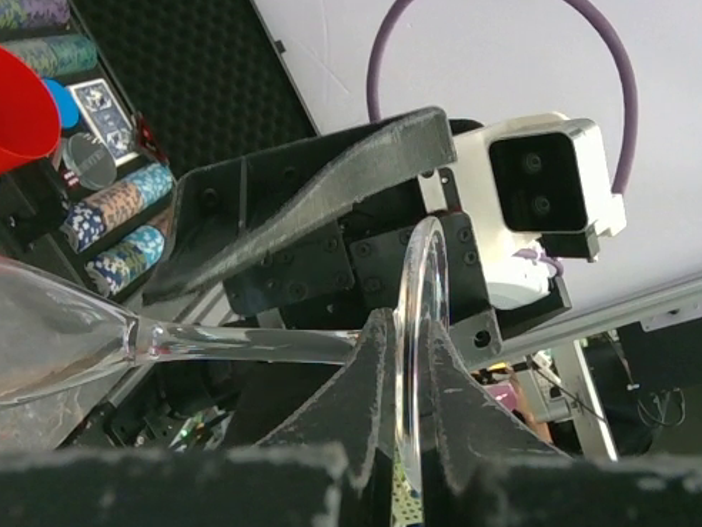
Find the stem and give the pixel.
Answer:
(234, 343)

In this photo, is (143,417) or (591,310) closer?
(143,417)

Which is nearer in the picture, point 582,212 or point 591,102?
point 582,212

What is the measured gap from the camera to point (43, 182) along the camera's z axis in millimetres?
545

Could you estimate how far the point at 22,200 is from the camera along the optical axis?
1.819 ft

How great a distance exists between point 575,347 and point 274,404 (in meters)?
0.967

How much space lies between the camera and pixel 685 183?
78.9 centimetres

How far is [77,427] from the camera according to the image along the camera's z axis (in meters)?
0.598

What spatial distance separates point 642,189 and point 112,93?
0.676 meters

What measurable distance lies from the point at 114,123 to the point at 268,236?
1.895 feet

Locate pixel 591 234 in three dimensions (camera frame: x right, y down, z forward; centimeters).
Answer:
(9.7, -1.1, 23.8)

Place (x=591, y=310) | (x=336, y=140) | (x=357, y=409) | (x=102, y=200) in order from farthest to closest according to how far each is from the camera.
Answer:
(x=591, y=310) > (x=102, y=200) > (x=336, y=140) > (x=357, y=409)

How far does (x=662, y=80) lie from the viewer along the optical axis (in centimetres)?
74.0

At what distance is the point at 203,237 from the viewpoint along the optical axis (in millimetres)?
198

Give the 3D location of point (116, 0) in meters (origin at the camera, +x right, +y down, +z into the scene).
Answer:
(-0.268, -0.303, 0.730)

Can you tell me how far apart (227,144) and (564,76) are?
1.455 feet

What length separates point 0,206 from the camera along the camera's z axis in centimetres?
56.0

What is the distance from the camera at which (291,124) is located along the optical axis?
838mm
